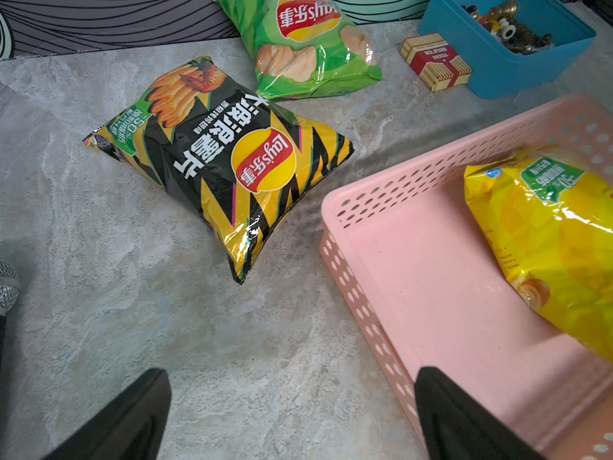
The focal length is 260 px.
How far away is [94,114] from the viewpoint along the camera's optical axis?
296mm

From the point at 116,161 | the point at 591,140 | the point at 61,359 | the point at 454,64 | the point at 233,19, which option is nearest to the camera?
the point at 61,359

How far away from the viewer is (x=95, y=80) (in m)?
0.319

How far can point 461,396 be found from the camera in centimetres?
7.8

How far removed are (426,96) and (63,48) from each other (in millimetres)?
523

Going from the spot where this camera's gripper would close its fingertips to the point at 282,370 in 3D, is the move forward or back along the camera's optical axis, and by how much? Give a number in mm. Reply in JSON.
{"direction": "forward", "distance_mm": 121}

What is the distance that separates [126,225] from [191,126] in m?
0.115

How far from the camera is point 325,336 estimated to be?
232 millimetres

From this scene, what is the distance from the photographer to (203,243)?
0.822 feet

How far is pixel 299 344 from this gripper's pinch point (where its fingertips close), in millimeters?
138

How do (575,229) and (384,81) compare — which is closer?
(575,229)

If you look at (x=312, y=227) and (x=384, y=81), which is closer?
(x=312, y=227)

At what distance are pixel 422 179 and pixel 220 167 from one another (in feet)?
0.622

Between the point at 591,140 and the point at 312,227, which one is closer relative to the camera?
the point at 312,227

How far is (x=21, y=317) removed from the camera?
7.89 inches

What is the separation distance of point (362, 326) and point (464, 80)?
0.388 metres

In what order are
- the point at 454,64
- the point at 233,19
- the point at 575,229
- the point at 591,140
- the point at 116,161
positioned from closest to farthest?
the point at 575,229 → the point at 116,161 → the point at 591,140 → the point at 233,19 → the point at 454,64

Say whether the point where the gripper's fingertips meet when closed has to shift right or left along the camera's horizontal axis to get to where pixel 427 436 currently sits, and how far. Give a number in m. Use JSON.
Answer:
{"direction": "right", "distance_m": 0.046}

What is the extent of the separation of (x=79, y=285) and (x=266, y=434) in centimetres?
20.0

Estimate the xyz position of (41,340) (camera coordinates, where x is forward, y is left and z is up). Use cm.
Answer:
(19.6, 21.7, -8.5)

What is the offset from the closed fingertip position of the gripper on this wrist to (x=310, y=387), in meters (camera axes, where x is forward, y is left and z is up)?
(0.120, -0.009, -0.071)

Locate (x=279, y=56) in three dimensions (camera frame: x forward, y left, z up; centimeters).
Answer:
(29.2, 3.2, 18.3)

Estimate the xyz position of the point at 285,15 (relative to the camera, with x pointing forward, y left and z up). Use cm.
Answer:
(30.8, 2.6, 23.8)

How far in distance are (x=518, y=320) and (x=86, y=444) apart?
0.333m

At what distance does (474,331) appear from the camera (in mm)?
253

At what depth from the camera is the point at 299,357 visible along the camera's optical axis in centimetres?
22.2

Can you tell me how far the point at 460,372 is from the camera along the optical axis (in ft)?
0.773
